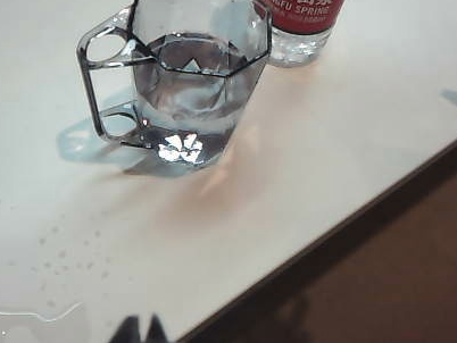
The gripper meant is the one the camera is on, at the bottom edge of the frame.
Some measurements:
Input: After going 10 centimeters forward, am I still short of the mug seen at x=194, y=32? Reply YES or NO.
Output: YES
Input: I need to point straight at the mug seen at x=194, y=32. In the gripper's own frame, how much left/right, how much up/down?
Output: right 0.8 centimeters and down 2.6 centimeters
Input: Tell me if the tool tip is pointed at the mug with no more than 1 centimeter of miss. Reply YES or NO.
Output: NO
